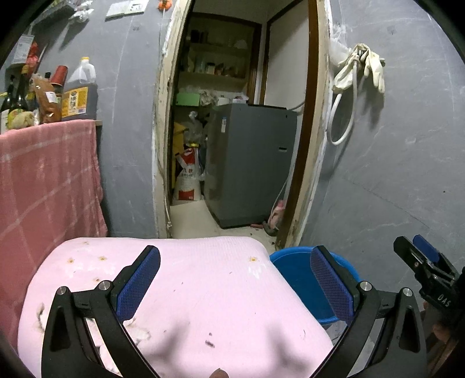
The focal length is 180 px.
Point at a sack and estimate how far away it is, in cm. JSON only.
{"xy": [188, 183], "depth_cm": 158.4}
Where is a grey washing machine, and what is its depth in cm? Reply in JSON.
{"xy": [250, 139], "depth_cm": 105.2}
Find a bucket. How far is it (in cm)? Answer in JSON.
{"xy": [291, 261], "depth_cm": 48.8}
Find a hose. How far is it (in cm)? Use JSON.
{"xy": [343, 138], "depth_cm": 68.3}
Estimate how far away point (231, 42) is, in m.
1.450
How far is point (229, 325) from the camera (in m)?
0.180
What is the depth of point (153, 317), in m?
0.173
